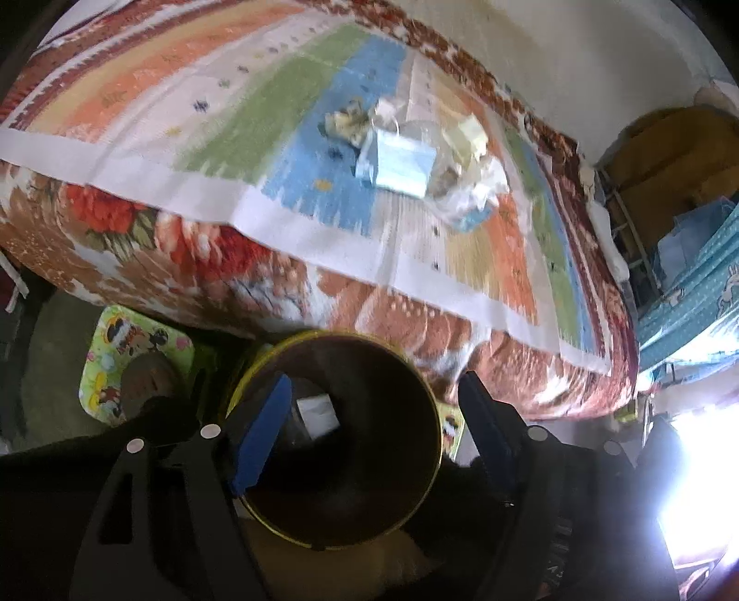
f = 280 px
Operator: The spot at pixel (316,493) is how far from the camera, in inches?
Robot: 12.3
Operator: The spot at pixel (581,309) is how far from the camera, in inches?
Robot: 21.0
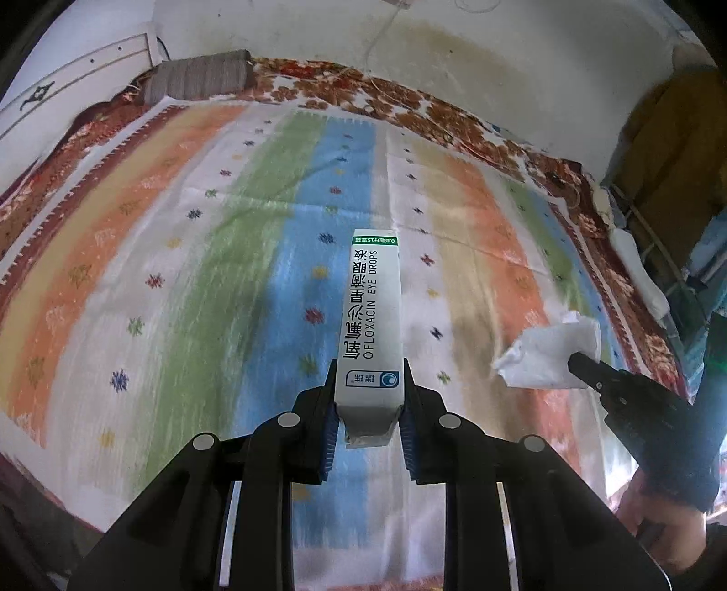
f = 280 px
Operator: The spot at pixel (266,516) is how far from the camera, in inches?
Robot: 1.6
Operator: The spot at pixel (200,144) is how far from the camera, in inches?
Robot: 16.8
